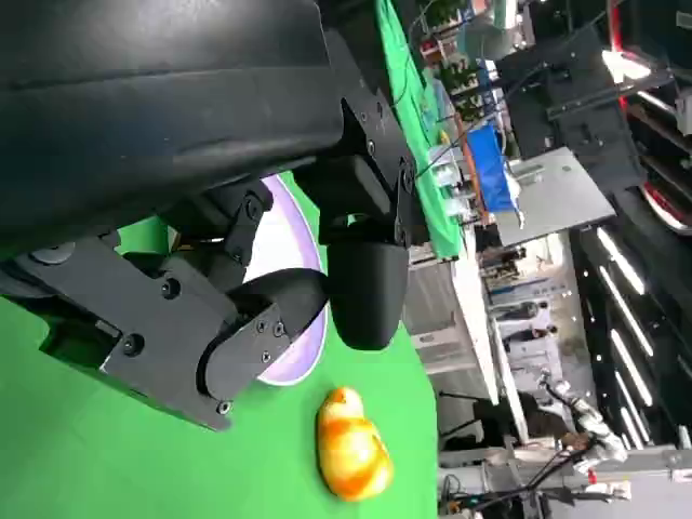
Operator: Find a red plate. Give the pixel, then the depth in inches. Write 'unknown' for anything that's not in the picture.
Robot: unknown
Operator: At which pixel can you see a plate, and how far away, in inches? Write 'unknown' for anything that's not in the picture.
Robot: [301, 254], 17.2 inches
